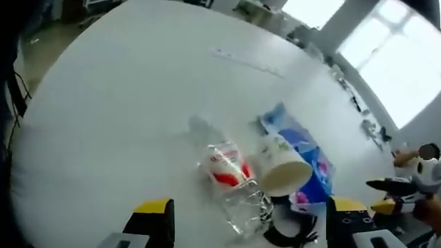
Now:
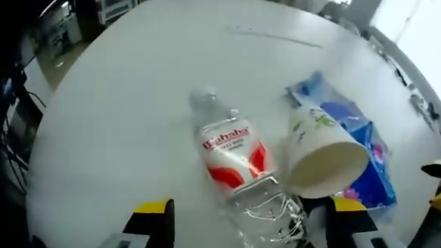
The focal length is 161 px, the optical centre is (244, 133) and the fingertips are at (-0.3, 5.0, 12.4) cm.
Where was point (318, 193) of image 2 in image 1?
[279, 193]
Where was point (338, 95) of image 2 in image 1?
[295, 123]
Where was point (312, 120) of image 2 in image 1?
[276, 146]
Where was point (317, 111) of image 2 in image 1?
[280, 139]
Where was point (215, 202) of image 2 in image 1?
[209, 198]
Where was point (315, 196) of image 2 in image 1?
[277, 195]
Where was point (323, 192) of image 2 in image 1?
[282, 193]
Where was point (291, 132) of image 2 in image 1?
[260, 152]
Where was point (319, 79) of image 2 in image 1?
[281, 109]
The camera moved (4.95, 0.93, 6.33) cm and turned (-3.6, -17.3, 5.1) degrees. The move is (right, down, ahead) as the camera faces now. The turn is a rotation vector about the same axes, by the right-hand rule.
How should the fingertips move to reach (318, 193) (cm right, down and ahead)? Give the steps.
In image 1: (279, 193)
Lens distortion: too large to triangulate
Depth by eye ≈ 13.3 cm
Right of the camera ≈ 6.9 cm
Down from the camera ≈ 5.7 cm
From the fingertips = (right, down, depth) - fingertips = (6.9, 5.7, 13.3) - (-0.3, 5.0, 12.4) = (7.2, 0.7, 0.9) cm
Is that point where the fingertips would close? no
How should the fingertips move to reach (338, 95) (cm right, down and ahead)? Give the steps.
In image 1: (295, 123)
Lens distortion: too large to triangulate
Depth by eye ≈ 25.3 cm
Right of the camera ≈ 17.1 cm
Down from the camera ≈ -6.9 cm
From the fingertips = (right, down, depth) - fingertips = (17.1, -6.9, 25.3) - (-0.3, 5.0, 12.4) = (17.4, -11.9, 12.9) cm
Is that point where the fingertips would close? no
